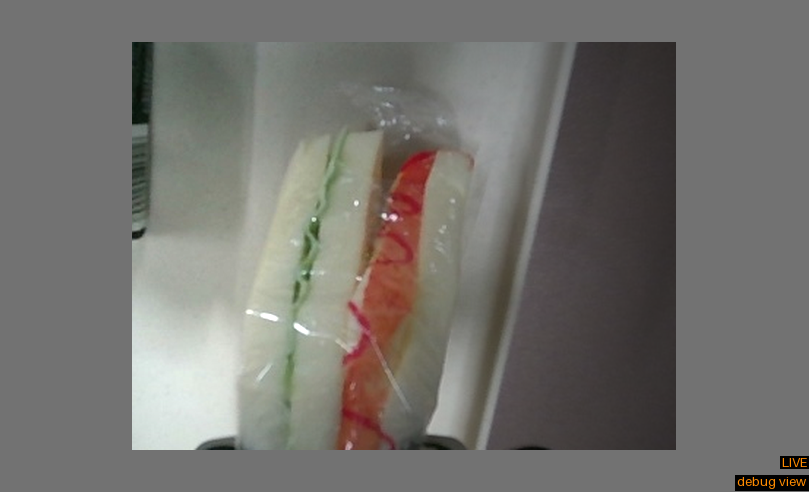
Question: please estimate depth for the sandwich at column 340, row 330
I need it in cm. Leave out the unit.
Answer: 11.4

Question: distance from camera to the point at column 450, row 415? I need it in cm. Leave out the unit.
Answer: 19.5

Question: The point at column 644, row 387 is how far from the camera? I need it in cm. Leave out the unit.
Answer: 19.7

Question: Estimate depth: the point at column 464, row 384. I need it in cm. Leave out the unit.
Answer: 19.2

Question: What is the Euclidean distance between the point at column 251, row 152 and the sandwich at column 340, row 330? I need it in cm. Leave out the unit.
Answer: 8.0

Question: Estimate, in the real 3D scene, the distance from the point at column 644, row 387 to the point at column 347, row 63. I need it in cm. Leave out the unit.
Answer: 14.6

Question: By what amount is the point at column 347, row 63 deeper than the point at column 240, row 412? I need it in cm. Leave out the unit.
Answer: 5.4

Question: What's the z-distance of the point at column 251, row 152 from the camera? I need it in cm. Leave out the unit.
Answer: 17.1

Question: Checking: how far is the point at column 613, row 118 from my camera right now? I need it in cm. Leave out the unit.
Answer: 17.5

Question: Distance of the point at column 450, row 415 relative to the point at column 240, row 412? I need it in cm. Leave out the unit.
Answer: 9.9

